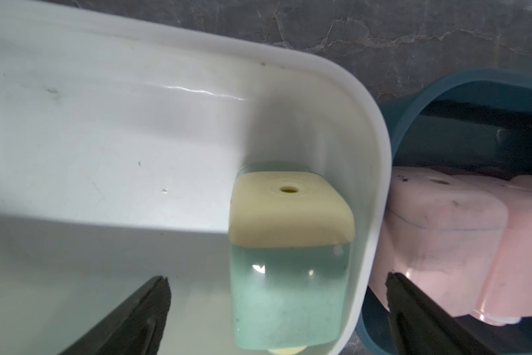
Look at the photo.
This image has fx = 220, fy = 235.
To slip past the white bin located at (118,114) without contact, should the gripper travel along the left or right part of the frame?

right

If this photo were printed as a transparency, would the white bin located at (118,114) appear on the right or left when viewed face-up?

left

